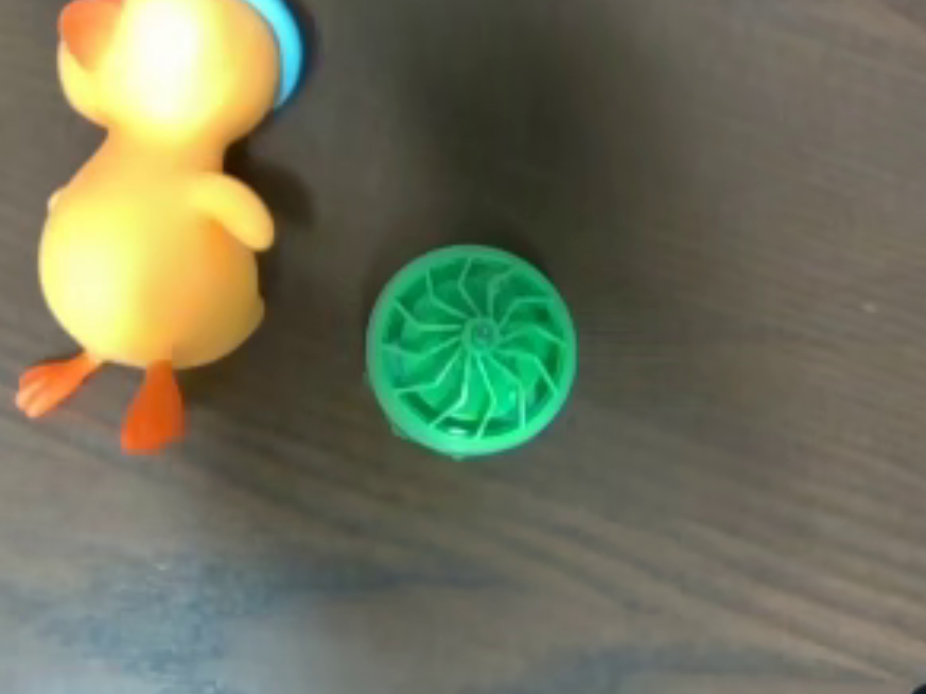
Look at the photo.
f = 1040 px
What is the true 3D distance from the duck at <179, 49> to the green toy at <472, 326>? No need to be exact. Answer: 0.09 m
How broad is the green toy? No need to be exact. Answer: 0.05 m
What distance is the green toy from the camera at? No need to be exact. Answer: 0.25 m
